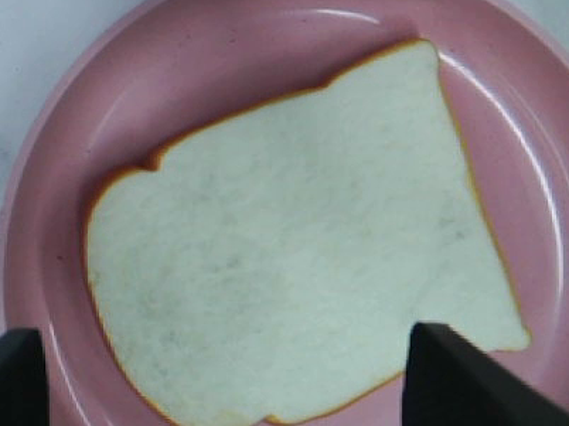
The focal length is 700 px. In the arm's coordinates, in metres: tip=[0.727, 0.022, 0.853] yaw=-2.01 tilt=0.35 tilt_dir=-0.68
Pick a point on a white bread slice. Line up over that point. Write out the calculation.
White bread slice: at (265, 271)
Where the gripper would land: (189, 283)
Gap right in the picture: about 0.023 m
Gap up in the picture: about 0.004 m
Picture right, in the arm's axes = (cos(yaw), sin(yaw)) = (cos(-2.01), sin(-2.01)) = (-0.425, -0.905)
Picture up, in the arm's axes = (-sin(yaw), cos(yaw)) = (0.905, -0.425)
Move = gap right * picture right + gap up * picture up = 0.023 * (-0.425, -0.905) + 0.004 * (0.905, -0.425) = (-0.006, -0.023) m
New position = tip + move = (0.727, 0.022) + (-0.006, -0.023) = (0.721, -0.001) m
Distance to move = sqrt((-0.006)^2 + (-0.023)^2) = 0.024 m
Lined up before the move (within 0.02 m)? 0.024 >= 0.02, so no
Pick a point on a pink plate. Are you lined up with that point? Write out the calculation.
Pink plate: at (252, 30)
Where the gripper would land: (189, 283)
Gap right in the picture: about 0.020 m
Gap up in the picture: about 0.084 m
Picture right, in the arm's axes = (cos(yaw), sin(yaw)) = (cos(-2.01), sin(-2.01)) = (-0.425, -0.905)
Picture up, in the arm's axes = (-sin(yaw), cos(yaw)) = (0.905, -0.425)
Move = gap right * picture right + gap up * picture up = 0.020 * (-0.425, -0.905) + 0.084 * (0.905, -0.425) = (0.068, -0.054) m
New position = tip + move = (0.727, 0.022) + (0.068, -0.054) = (0.795, -0.032) m
Distance to move = sqrt(0.068^2 + (-0.054)^2) = 0.087 m
Lined up (within 0.02 m)? 0.087 >= 0.02, so no
